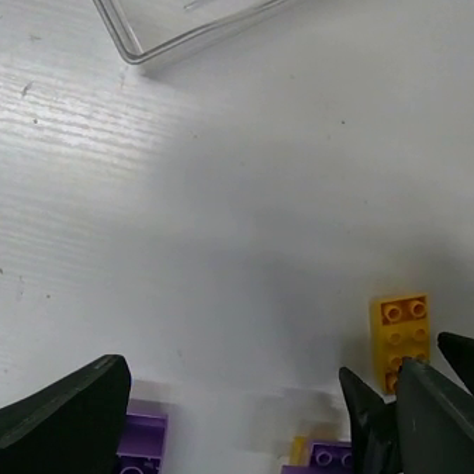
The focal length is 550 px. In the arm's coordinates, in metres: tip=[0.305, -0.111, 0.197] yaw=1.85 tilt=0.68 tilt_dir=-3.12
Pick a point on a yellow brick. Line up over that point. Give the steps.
Yellow brick: pixel (400, 318)
Where the gripper would land: (199, 266)
Offset right in the image ≈ 0.120 m
Offset up in the image ≈ -0.032 m
Image right, in the arm's axes = (cos(yaw), sin(yaw)) = (cos(1.85), sin(1.85)) = (-0.276, 0.961)
Image up, in the arm's axes = (-sin(yaw), cos(yaw)) = (-0.961, -0.276)
Move = offset right × image right + offset up × image up = 0.120 × (-0.276, 0.961) + (-0.032) × (-0.961, -0.276) = (-0.002, 0.124) m
Goal = tip + move = (0.305, -0.111) + (-0.002, 0.124) = (0.303, 0.013) m
Length of the move = √((-0.002)² + 0.124²) = 0.124 m
Lined up already (within 0.02 m)? 0.124 ≥ 0.02, so no
